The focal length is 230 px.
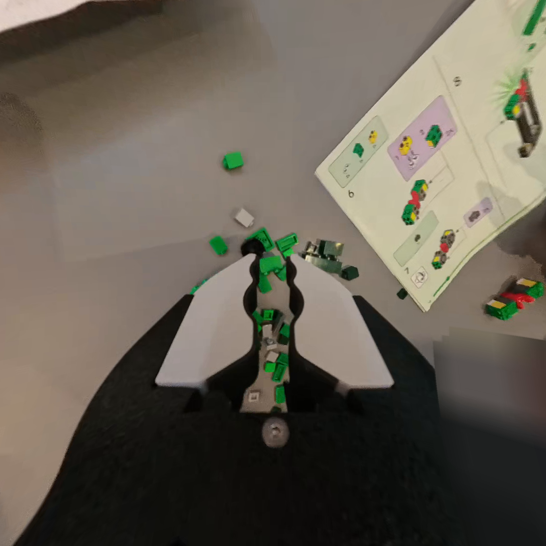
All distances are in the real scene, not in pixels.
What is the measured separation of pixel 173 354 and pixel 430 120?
234mm

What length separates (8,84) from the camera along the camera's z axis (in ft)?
0.358

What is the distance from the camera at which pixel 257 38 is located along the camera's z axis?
0.135 metres

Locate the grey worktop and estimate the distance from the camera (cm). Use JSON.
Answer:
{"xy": [118, 177], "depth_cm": 13.0}

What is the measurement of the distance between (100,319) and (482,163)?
12.52 inches

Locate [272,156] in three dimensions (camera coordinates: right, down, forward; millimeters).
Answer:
(0, -78, 153)

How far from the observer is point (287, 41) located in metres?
0.140

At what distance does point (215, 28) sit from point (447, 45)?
6.28 inches

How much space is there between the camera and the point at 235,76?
0.137 metres

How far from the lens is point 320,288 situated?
100mm

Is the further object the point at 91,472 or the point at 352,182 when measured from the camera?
the point at 352,182

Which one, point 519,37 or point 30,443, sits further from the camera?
point 519,37

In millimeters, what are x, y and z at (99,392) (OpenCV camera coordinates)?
(-46, 32, 61)

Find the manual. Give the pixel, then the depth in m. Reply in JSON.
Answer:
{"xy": [437, 165], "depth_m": 0.190}

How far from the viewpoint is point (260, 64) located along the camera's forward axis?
0.139m

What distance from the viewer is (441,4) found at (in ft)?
0.540

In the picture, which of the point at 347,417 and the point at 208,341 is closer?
the point at 347,417

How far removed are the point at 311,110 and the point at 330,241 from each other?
89 millimetres

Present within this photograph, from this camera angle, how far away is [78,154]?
123mm
